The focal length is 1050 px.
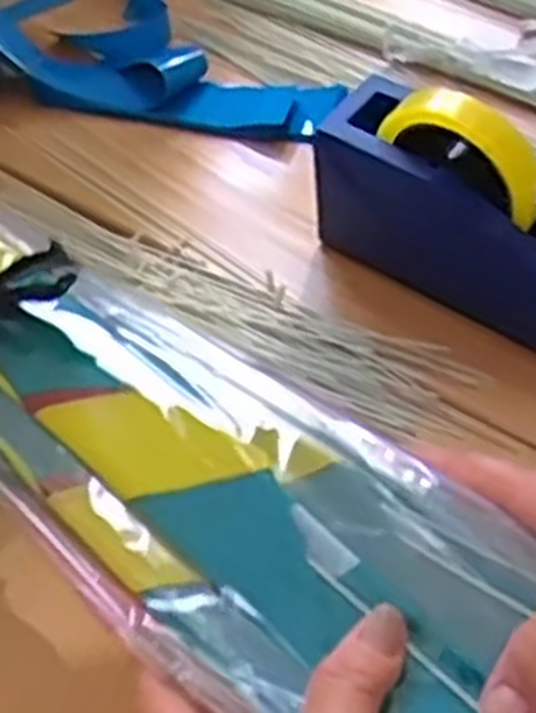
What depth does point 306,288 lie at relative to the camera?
2.114 feet

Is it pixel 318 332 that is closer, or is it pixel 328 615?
pixel 328 615

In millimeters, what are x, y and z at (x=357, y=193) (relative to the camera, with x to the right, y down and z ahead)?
(53, -96, 607)

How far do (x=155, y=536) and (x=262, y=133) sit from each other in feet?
1.27

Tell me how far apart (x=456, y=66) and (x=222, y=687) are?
1.691 feet

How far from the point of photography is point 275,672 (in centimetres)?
37.6

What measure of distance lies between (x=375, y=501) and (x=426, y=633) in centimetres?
5.3

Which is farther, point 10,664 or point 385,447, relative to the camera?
point 10,664

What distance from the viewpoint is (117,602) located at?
0.41 m

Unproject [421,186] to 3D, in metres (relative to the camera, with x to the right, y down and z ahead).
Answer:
(0.085, -0.094, 0.568)

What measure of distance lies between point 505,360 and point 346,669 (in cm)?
28.6

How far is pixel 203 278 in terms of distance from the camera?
65.9cm

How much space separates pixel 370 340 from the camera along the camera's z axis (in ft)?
2.02

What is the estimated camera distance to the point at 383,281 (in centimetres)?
63.8

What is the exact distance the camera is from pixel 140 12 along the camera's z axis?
812 millimetres

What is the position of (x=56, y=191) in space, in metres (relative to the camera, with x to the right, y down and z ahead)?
(-0.144, -0.114, 0.721)

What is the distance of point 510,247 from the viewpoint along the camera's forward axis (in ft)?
1.84

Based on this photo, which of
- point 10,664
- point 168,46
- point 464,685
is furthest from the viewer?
point 168,46

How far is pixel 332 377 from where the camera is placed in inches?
23.98

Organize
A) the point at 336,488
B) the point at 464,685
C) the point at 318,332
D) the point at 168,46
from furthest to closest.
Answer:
the point at 168,46, the point at 318,332, the point at 336,488, the point at 464,685

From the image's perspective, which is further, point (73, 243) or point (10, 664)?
point (73, 243)

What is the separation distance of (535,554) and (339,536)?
0.07 meters

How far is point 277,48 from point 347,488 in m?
0.49
